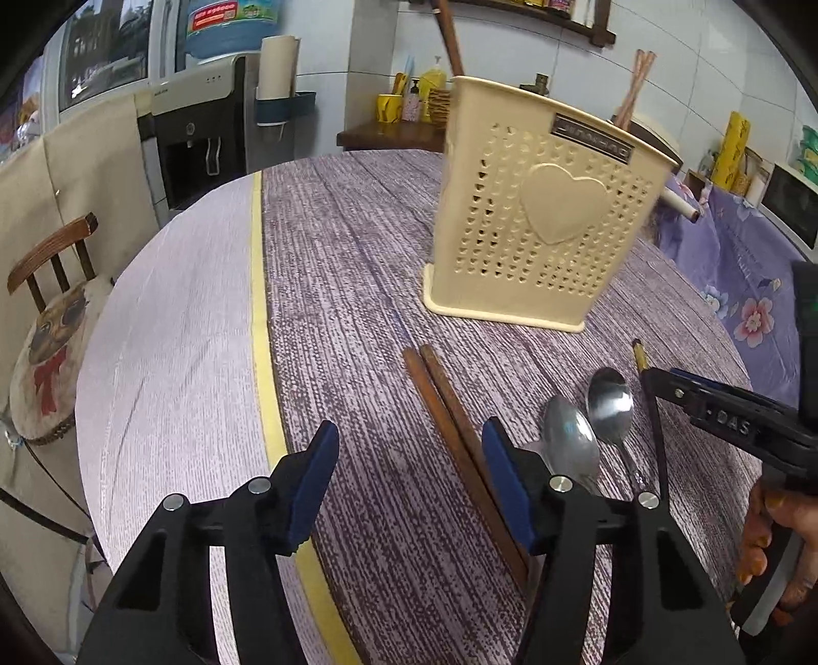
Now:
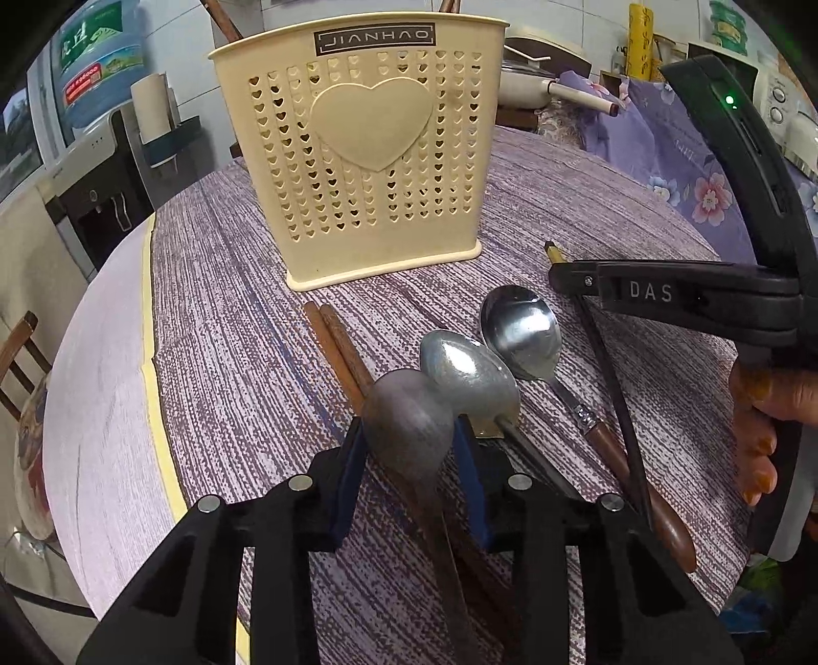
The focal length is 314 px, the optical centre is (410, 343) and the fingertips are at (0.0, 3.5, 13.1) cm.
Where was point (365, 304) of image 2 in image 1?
[495, 346]
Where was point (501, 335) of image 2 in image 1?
[600, 408]
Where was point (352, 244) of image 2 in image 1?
[497, 291]
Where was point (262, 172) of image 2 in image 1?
[462, 205]
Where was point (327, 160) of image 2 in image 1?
[517, 219]
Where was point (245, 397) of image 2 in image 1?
[380, 394]
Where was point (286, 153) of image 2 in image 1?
[490, 198]
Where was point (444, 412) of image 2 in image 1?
[558, 462]
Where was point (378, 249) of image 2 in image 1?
[514, 302]
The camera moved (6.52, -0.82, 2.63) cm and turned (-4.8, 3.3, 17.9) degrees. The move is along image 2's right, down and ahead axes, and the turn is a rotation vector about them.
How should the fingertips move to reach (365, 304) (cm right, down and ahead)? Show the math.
Same point in image 1: (495, 346)
Lens distortion: small
Corrected for the turn = (495, 346) rotated by (4.8, -3.3, -17.9) degrees = (469, 297)
Parallax in x = 469 - 365 = 104 px
Pixels from centre = 469 - 410 = 59 px
Depth = (focal length * move right - pixels from centre * move ahead) / parallax = (314 * 6.52 - 59 * 2.63) / 104 = (2047.28 - 155.17) / 104 = 1892.11 / 104 = 18.2 cm
Right of the camera = (x - centre x) * depth / focal length = (365 - 410) * 18.2 / 314 = -2.6 cm
Down from the camera = (y - centre y) * depth / focal length = (304 - 343) * 18.2 / 314 = -2.3 cm
From the fingertips = (right, down, depth) - fingertips = (-2.6, -2.3, 18.2) - (0.0, 3.5, 13.1) = (-2.6, -5.8, 5.1) cm
Would closing now pinch that exact spot? no
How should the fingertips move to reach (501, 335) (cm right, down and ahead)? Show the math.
Same point in image 1: (600, 408)
Lens distortion: too large to triangulate
Depth ~ 14.0 cm
Right of the camera = (x - centre x) * depth / focal length = (501 - 410) * 14.0 / 314 = 4.1 cm
Down from the camera = (y - centre y) * depth / focal length = (335 - 343) * 14.0 / 314 = -0.4 cm
From the fingertips = (right, down, depth) - fingertips = (4.1, -0.4, 14.0) - (0.0, 3.5, 13.1) = (4.1, -3.9, 0.9) cm
Would closing now pinch that exact spot? no
